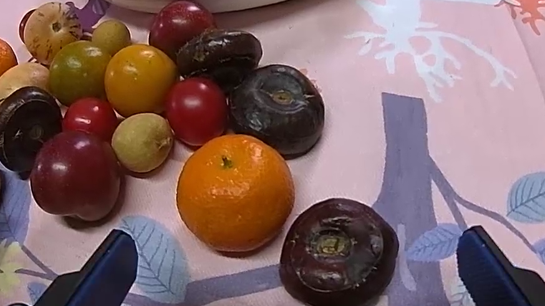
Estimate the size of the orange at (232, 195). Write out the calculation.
Actual span ≈ 4.3 cm
Edges: (204, 243), (264, 143)
Span in the image = √((264 - 204)² + (243 - 143)²) = 117 px
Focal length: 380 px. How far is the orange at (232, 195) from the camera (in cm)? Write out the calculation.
Depth = focal length × actual span / span in the image = 380 × 4.3 / 117 = 14.0 cm
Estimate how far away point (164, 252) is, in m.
0.142
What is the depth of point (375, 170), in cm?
17.1
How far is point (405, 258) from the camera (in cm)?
14.2
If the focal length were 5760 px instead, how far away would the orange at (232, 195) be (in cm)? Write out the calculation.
Depth = focal length × actual span / span in the image = 5760 × 4.3 / 117 = 211.7 cm
